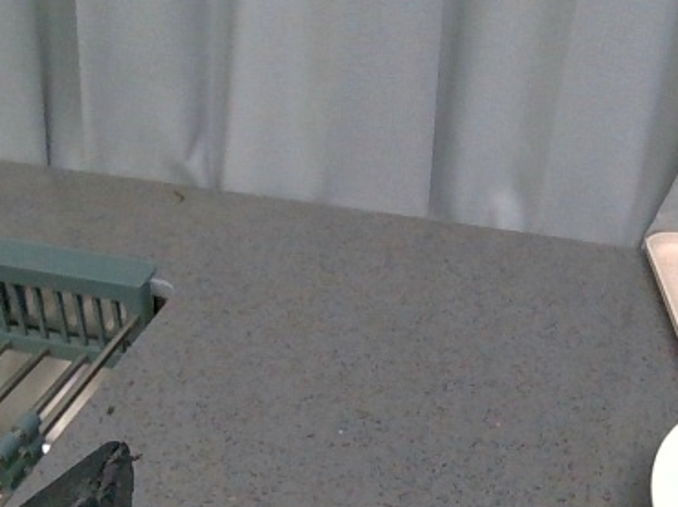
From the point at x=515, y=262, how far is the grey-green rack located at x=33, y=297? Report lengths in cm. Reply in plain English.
They're about 40.6 cm apart.
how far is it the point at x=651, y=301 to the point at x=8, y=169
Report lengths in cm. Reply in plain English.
I'd say 64.7 cm.
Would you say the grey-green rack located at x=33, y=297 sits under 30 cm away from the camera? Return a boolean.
false
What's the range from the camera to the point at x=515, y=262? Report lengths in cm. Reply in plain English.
About 64.4 cm from the camera.
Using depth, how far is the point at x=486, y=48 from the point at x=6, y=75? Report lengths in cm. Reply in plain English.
Around 46.6 cm.
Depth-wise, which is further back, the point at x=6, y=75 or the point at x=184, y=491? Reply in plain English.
It would be the point at x=6, y=75.
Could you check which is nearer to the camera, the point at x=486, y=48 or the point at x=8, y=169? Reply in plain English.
The point at x=486, y=48 is the nearer one.
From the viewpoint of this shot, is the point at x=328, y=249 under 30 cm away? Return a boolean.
false
